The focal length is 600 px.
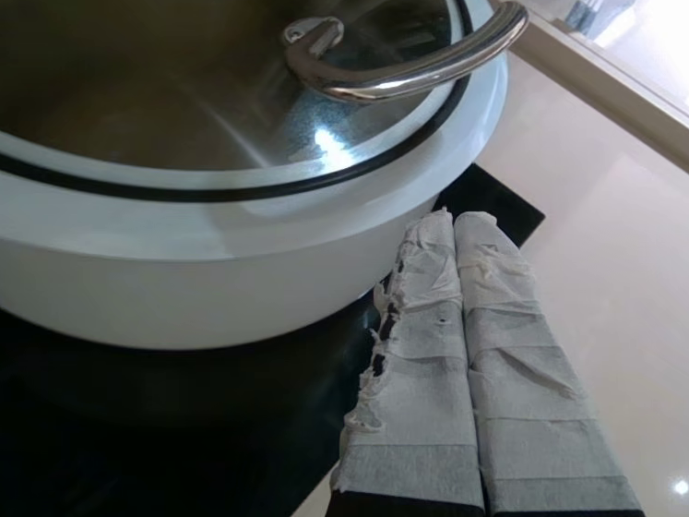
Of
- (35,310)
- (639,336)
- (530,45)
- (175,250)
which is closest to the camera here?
(175,250)

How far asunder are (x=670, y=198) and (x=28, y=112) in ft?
1.576

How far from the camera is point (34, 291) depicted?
0.884 feet

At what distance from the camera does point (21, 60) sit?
392 mm

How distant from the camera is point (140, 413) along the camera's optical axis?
1.019ft

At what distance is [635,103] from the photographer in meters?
0.513

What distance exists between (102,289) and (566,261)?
30.6 centimetres

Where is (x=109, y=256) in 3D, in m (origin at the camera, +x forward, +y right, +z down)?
(0.210, -0.079, -0.001)

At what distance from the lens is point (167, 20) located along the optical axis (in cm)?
44.0

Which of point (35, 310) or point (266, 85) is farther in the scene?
point (266, 85)

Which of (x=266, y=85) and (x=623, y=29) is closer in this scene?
(x=266, y=85)

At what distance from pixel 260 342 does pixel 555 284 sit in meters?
0.206

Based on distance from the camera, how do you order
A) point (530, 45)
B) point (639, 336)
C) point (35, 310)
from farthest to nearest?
1. point (530, 45)
2. point (639, 336)
3. point (35, 310)

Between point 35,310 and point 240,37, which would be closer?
point 35,310

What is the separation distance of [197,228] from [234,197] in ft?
0.062

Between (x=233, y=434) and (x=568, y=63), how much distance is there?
1.456 ft

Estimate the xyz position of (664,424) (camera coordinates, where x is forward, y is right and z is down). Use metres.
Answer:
(0.351, 0.200, 0.103)

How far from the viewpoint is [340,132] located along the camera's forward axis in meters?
0.388

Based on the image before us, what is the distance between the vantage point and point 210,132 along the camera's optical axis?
433 mm

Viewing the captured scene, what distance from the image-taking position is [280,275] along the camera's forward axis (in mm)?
259

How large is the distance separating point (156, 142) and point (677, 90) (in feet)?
1.646

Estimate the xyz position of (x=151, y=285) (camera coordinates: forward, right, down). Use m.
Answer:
(0.249, -0.077, 0.011)

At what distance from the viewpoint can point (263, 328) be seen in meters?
0.304
